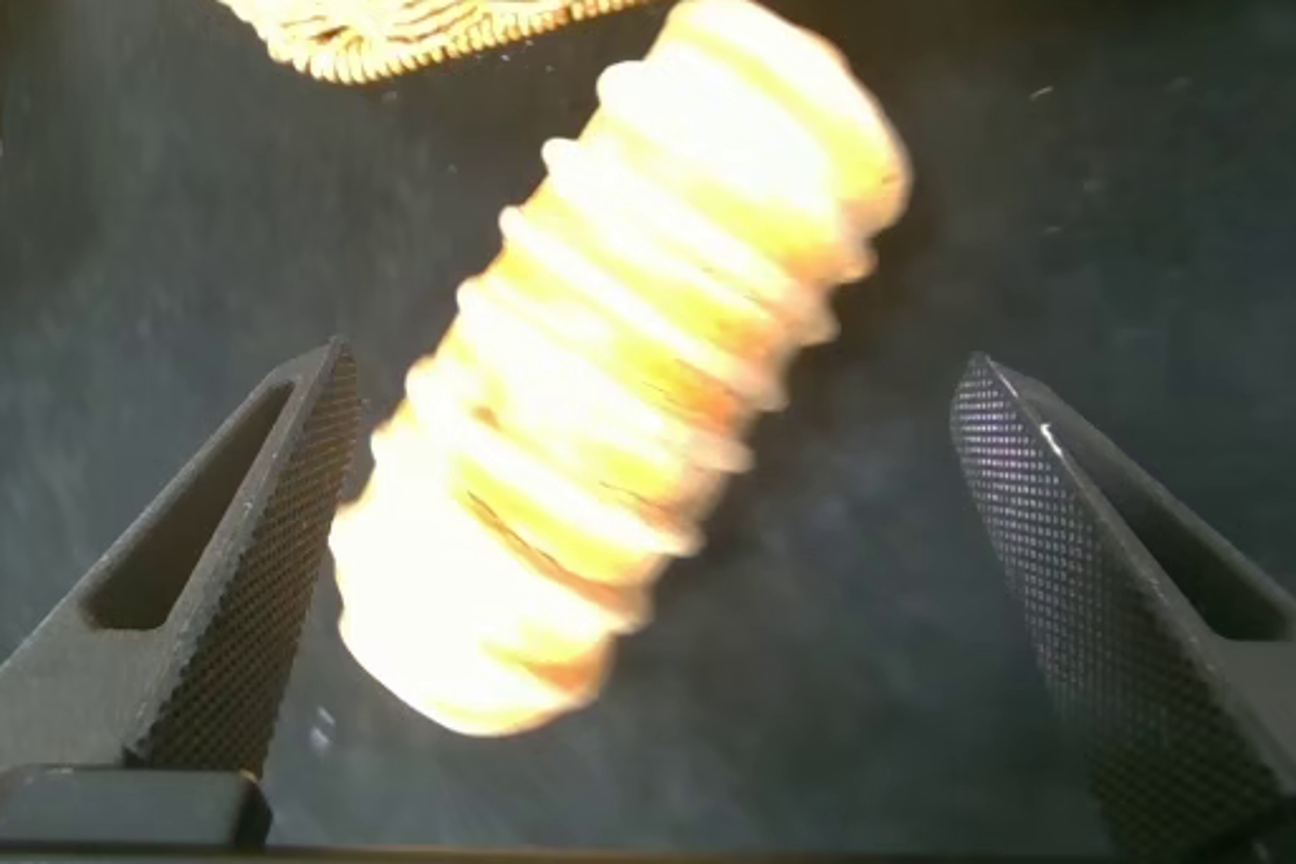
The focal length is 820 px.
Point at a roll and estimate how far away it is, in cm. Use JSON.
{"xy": [625, 435], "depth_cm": 14.0}
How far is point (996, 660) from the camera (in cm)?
16.7
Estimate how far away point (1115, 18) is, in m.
0.150
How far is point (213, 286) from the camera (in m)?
0.187
